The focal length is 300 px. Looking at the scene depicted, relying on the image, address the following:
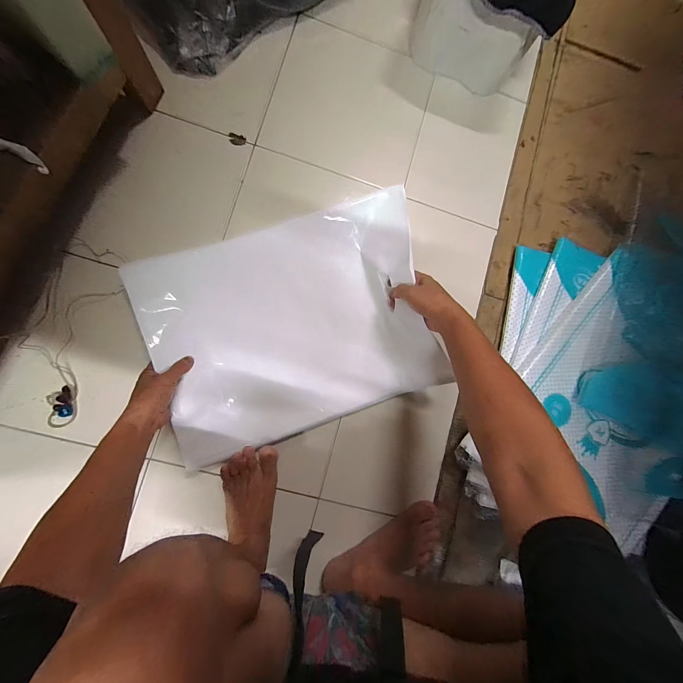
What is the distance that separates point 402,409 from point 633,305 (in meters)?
0.465

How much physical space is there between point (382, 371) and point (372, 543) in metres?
0.286

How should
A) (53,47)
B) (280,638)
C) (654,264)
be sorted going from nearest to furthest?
(280,638), (53,47), (654,264)

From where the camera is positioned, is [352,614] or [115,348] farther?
[115,348]

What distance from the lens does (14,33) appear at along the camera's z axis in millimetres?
333

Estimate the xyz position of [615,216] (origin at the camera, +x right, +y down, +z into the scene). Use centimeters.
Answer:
(56.6, -25.7, 61.7)

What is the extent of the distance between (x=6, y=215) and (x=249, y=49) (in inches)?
19.18

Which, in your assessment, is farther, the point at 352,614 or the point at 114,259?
the point at 114,259

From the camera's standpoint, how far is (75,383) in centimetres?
49.2

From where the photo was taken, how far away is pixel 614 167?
62.5 centimetres

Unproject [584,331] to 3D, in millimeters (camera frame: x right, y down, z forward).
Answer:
(447, -19, 551)

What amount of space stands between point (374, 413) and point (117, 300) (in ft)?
1.615

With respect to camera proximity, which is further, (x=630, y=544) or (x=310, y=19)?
(x=310, y=19)

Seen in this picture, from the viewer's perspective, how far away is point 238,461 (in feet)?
1.510

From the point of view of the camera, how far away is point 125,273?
475 mm

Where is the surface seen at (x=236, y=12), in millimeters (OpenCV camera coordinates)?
(-183, -571, 521)

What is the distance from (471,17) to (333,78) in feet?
0.824

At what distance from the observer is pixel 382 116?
1.955 feet

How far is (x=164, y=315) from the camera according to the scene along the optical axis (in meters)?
0.483

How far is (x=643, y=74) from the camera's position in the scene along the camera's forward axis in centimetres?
65.3

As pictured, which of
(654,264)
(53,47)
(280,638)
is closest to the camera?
(280,638)

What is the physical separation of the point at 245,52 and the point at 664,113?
873 mm

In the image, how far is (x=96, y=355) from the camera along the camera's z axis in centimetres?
50.9
